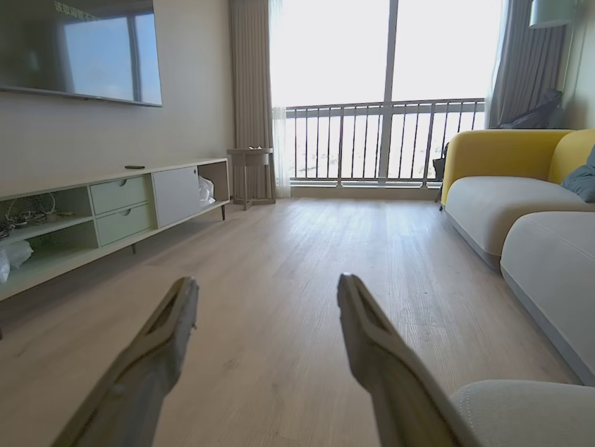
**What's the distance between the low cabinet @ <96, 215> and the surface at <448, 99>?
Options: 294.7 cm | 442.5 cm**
294.7 cm

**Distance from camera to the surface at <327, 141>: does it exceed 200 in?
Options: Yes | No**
No

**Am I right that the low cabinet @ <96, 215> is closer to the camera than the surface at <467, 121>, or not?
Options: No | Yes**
Yes

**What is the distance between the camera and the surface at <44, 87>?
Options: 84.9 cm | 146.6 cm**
146.6 cm

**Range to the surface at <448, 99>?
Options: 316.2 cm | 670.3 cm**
316.2 cm

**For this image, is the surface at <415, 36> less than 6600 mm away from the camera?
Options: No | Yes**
Yes

